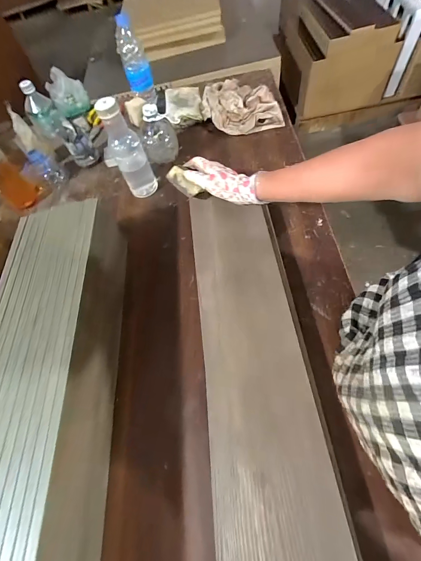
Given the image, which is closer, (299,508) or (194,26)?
(299,508)

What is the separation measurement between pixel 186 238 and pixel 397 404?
436 mm

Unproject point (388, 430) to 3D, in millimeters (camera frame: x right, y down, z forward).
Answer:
(149, 124, 239)

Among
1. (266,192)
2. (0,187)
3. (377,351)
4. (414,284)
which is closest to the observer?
(414,284)

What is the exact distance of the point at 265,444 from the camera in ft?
1.188

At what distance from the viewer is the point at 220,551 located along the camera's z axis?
0.313 m

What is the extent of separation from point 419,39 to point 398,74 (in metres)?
0.168

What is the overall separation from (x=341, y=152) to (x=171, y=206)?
359 mm

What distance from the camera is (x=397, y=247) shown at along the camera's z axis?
1.321 metres

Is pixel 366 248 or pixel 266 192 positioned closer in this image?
pixel 266 192

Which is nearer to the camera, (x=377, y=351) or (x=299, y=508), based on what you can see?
(x=377, y=351)

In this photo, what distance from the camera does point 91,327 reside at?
0.413 meters

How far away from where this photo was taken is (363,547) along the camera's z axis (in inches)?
13.08

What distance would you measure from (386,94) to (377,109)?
0.297 ft

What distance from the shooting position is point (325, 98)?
149.4 centimetres

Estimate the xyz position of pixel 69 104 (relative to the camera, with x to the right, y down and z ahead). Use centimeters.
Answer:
(-41.0, -51.3, 76.0)

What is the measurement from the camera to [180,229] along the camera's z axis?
0.584 metres

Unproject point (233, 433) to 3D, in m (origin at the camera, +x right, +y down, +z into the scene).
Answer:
(0.030, 0.195, 0.367)

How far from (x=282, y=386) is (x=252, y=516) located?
5.71 inches

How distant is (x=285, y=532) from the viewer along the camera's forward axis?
31.7cm

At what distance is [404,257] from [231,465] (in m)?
1.374

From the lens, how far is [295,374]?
15.64 inches

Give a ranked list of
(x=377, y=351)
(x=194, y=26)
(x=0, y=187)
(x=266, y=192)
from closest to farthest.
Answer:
(x=377, y=351) → (x=266, y=192) → (x=0, y=187) → (x=194, y=26)
